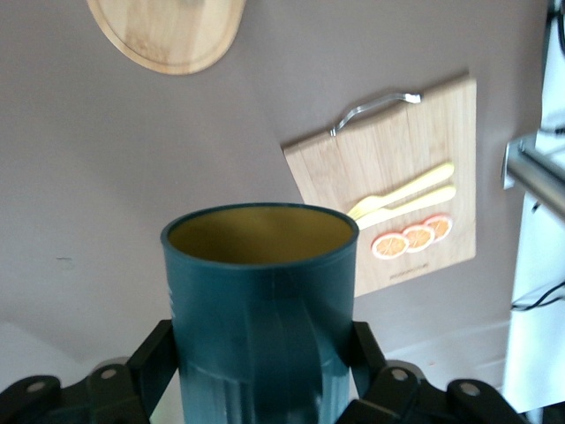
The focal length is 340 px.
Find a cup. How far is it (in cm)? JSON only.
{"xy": [262, 309], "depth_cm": 10.5}
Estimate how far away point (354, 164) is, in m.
0.44
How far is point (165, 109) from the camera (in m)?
0.38
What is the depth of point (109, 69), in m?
0.35
